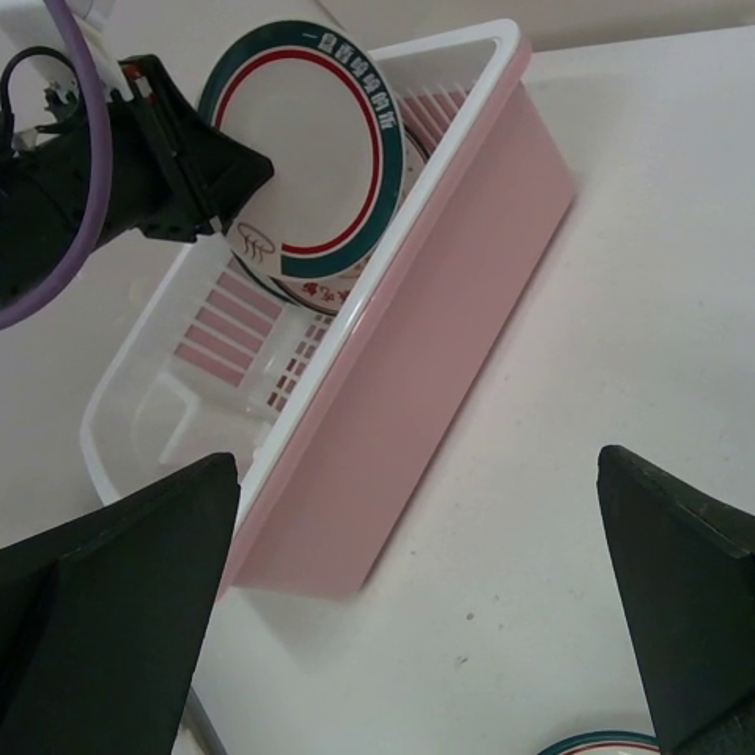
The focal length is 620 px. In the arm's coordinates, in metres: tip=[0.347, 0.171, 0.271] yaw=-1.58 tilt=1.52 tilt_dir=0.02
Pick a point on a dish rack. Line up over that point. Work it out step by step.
Dish rack: pixel (332, 409)
Where the gripper would land: (714, 654)
Gap right in the image ≈ -0.156 m
Gap up in the image ≈ 0.141 m
Image right, in the arm's axes = (cos(yaw), sin(yaw)) = (cos(-1.58), sin(-1.58)) = (-0.009, -1.000)
Image up, in the arm's axes = (-sin(yaw), cos(yaw)) = (1.000, -0.009)
Move = gap right · image right + gap up · image up = -0.156 · (-0.009, -1.000) + 0.141 · (1.000, -0.009) = (0.142, 0.155) m
Target = tip + move = (0.347, 0.171) + (0.142, 0.155) = (0.489, 0.326) m
Distance to move = √(0.142² + 0.155²) = 0.210 m
Already lined up (within 0.02 m)? 0.210 ≥ 0.02, so no
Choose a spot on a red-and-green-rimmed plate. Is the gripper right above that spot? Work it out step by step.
Red-and-green-rimmed plate: pixel (294, 90)
Where the gripper would land: (714, 654)
Gap right in the image ≈ -0.132 m
Gap up in the image ≈ 0.352 m
Image right, in the arm's axes = (cos(yaw), sin(yaw)) = (cos(-1.58), sin(-1.58)) = (-0.009, -1.000)
Image up, in the arm's axes = (-sin(yaw), cos(yaw)) = (1.000, -0.009)
Move = gap right · image right + gap up · image up = -0.132 · (-0.009, -1.000) + 0.352 · (1.000, -0.009) = (0.353, 0.129) m
Target = tip + move = (0.347, 0.171) + (0.353, 0.129) = (0.700, 0.300) m
Distance to move = √(0.353² + 0.129²) = 0.376 m
Lined up (within 0.02 m)? 0.376 ≥ 0.02, so no
